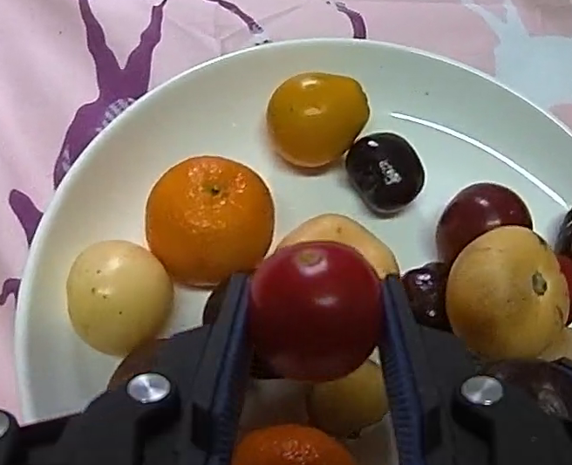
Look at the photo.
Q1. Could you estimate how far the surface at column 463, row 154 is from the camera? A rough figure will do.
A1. 0.24 meters.

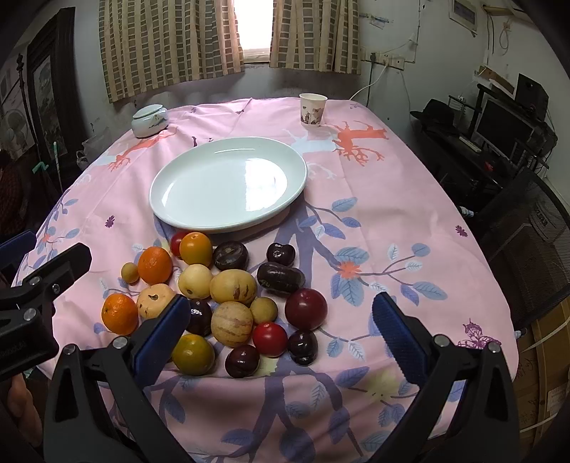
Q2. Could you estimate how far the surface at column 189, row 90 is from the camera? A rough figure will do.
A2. 1.03 meters.

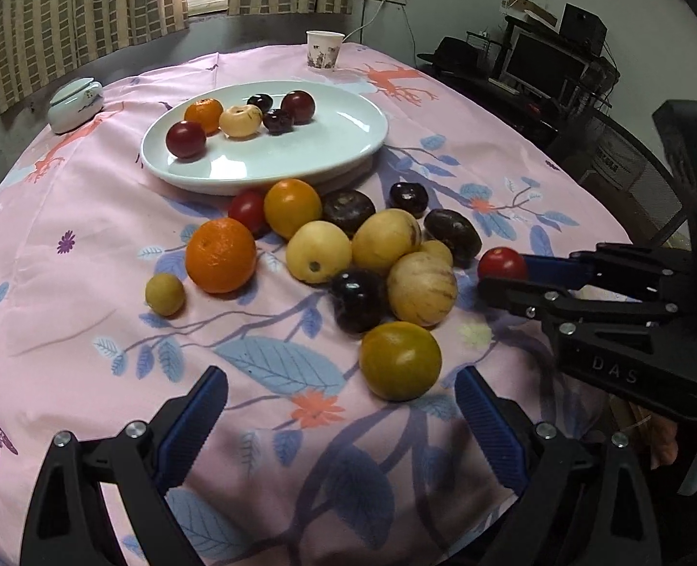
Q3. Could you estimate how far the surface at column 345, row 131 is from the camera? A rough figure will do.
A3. 0.30 meters.

